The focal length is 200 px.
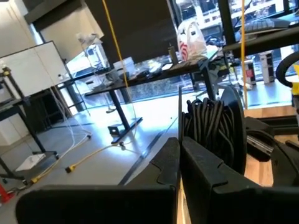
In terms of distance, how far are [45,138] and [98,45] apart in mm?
2134

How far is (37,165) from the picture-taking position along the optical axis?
2.77m

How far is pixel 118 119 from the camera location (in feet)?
12.03

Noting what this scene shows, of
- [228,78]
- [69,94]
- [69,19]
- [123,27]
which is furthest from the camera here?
[69,94]

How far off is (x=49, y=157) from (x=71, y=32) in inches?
91.58

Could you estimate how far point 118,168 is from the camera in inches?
88.09

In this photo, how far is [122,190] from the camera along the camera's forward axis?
0.116 ft

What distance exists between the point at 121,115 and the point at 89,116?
168.2 centimetres

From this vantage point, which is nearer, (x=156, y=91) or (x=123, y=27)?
(x=123, y=27)

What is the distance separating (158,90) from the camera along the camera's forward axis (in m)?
3.78

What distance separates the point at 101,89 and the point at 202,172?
2.54 metres

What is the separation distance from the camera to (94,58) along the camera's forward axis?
3782 millimetres

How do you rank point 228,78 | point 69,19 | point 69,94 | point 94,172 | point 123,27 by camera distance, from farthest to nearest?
point 69,94 > point 69,19 > point 123,27 > point 228,78 > point 94,172

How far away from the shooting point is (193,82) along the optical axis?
131.96 inches

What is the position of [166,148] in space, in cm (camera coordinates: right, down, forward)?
(0.8, 1.6, 8.8)

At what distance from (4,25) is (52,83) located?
137.2cm

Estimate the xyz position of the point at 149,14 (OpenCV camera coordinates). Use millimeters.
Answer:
(8, -1566, 3239)

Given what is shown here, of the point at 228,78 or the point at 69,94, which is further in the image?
the point at 69,94

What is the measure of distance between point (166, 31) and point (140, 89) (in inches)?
46.29

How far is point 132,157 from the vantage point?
7.825ft

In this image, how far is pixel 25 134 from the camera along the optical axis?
12.963ft

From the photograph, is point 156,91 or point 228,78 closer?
point 228,78

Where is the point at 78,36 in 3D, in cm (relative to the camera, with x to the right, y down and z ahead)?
(-132.0, -139.2, 377.7)
